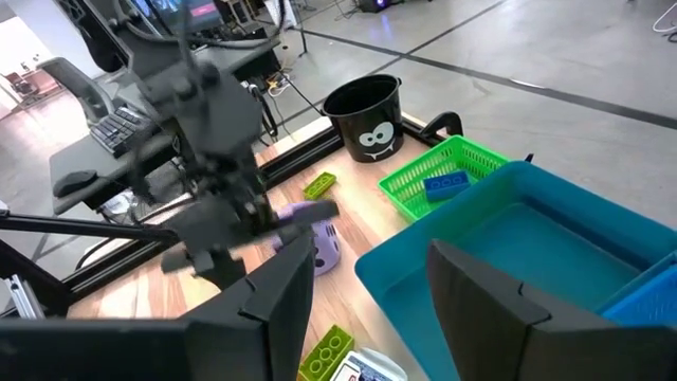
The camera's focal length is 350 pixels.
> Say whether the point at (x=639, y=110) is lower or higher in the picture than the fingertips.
Higher.
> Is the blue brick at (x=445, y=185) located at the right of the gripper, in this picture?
Yes.
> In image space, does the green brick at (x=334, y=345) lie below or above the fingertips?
Below.
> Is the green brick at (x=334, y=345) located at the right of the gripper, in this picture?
No.
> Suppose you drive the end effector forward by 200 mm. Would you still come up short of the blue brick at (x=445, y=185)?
Yes.
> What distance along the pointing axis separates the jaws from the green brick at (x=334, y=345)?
8.1 in.
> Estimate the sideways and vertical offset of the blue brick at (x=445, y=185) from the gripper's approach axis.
Right: 5.6 in, then down: 4.4 in.
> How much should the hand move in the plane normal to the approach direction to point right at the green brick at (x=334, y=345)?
Left: 0.6 in, then down: 9.6 in.
